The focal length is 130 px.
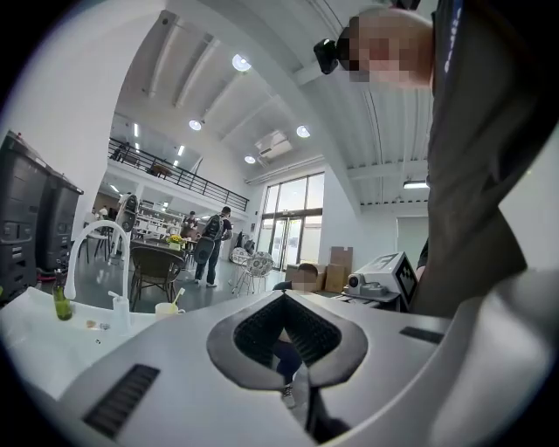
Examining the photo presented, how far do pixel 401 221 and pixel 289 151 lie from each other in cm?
508.6

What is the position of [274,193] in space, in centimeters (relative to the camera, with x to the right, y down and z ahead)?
(-34.1, -157.8, 649.0)

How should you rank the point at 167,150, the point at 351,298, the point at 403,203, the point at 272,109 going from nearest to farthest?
1. the point at 351,298
2. the point at 403,203
3. the point at 272,109
4. the point at 167,150

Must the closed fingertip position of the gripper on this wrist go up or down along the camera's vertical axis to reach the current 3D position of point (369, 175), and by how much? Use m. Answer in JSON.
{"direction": "up", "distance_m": 0.941}

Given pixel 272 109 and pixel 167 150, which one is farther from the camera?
pixel 167 150

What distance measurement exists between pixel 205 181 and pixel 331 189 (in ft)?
17.306

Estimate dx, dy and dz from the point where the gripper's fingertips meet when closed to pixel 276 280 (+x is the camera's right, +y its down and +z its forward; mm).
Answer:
(-156, 1582, 3565)

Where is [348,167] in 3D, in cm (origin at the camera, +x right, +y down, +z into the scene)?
(127.4, -110.7, 225.6)

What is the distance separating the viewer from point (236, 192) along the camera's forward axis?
657.2cm

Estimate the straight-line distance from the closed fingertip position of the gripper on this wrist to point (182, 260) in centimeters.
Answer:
136.5

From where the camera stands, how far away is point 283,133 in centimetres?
444.9

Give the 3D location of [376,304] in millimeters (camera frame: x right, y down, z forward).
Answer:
(131, 111, 144)

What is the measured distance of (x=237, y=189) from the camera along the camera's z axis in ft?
21.653

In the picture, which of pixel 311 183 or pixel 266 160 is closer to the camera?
pixel 311 183

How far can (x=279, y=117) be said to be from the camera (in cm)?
391.2

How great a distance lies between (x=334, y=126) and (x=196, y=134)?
236.48 inches

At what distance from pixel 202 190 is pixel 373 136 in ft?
19.930

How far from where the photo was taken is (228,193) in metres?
6.193

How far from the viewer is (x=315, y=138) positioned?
1513mm

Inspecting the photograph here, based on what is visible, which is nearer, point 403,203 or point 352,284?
point 352,284

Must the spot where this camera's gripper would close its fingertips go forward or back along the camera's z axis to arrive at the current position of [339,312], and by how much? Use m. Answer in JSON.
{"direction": "back", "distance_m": 0.043}

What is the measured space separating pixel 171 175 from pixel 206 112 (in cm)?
293.9

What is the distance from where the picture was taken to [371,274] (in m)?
0.174

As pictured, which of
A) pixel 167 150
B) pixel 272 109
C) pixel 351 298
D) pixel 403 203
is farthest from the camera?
pixel 167 150

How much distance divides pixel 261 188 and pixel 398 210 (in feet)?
19.561

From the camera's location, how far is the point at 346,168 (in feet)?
7.234

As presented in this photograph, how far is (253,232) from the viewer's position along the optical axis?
20.857ft
